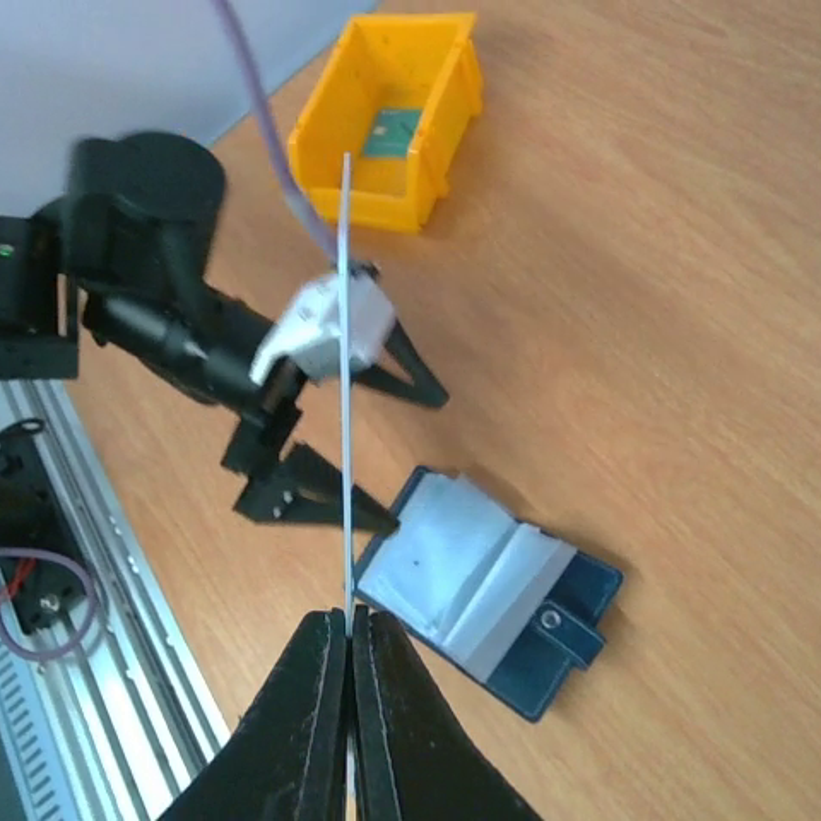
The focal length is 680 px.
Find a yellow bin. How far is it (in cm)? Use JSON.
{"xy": [394, 101], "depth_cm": 63.6}
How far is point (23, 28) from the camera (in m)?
0.605
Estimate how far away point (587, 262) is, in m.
0.506
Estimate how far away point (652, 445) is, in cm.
43.9
